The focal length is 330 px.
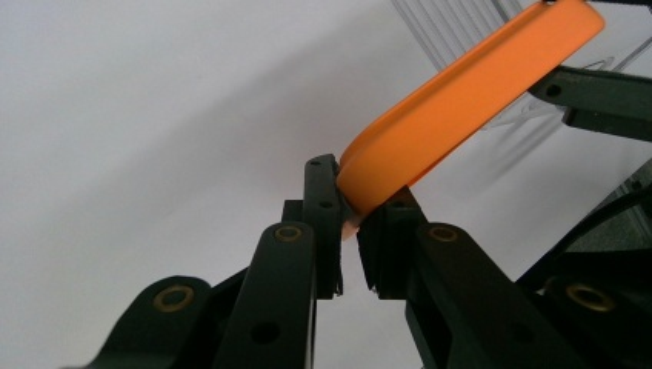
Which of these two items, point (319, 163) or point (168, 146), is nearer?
point (319, 163)

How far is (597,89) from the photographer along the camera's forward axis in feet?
0.28

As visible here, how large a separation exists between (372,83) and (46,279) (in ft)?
0.82

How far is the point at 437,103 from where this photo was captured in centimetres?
7.3

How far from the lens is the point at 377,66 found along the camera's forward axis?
9.87 inches

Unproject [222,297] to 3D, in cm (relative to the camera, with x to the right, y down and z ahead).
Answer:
(-2.1, 2.2, 6.6)

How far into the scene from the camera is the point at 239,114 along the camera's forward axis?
22.9 cm

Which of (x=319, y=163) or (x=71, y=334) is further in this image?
(x=71, y=334)

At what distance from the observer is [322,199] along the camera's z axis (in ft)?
0.27

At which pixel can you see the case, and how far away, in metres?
(462, 99), 0.072 metres

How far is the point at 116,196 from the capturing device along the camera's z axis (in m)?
0.21

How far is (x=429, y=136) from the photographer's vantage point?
0.249 feet

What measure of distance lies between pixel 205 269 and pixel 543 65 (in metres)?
0.21

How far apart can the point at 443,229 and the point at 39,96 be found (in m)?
0.25

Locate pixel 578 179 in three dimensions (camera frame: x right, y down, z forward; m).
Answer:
(0.219, -0.005, 0.287)

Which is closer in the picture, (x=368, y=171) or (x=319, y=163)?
(x=368, y=171)

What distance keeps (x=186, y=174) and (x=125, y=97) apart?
0.205 feet

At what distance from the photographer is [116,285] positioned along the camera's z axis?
210mm
